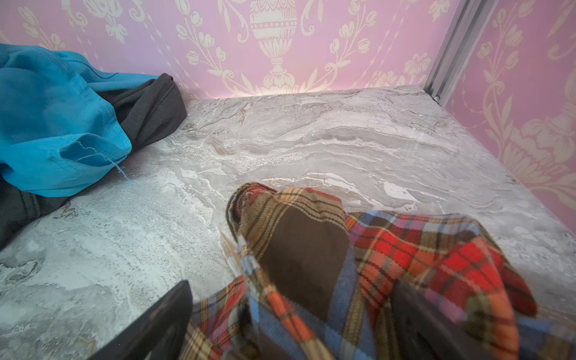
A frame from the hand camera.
Between the surface at x=48, y=216 and the surface at x=222, y=293, the one that comes first in depth is the surface at x=222, y=293.
Between the surface at x=82, y=48 and the surface at x=451, y=202, the one that comes first in depth is the surface at x=451, y=202.
Between the surface at x=409, y=188 and the surface at x=297, y=81, the one that comes first in depth is the surface at x=409, y=188.
